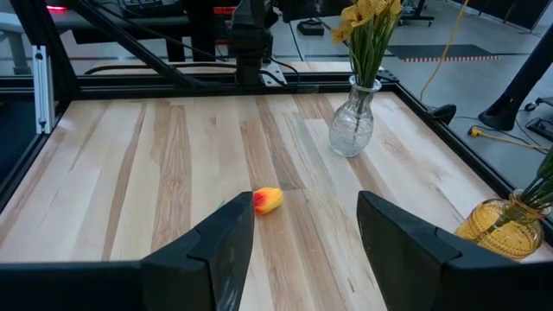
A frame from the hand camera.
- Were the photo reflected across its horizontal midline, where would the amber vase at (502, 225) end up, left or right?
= right
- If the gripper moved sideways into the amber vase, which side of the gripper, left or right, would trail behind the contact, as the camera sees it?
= left
